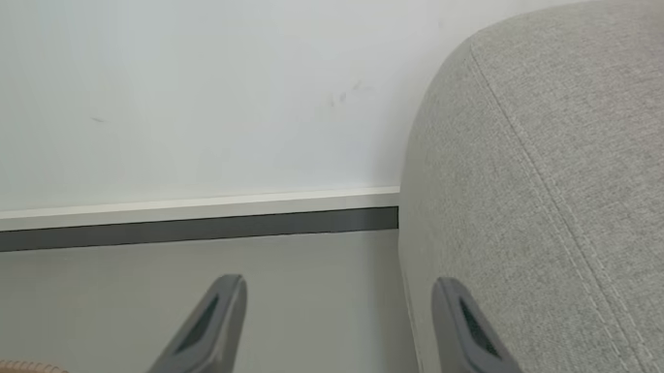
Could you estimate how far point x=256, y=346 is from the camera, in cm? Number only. 53.0
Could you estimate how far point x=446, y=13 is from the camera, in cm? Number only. 50.8
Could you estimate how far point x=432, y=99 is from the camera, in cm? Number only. 36.6
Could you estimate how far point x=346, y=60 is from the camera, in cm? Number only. 53.5
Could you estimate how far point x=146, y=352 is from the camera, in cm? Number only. 52.9
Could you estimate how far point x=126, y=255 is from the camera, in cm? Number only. 65.7
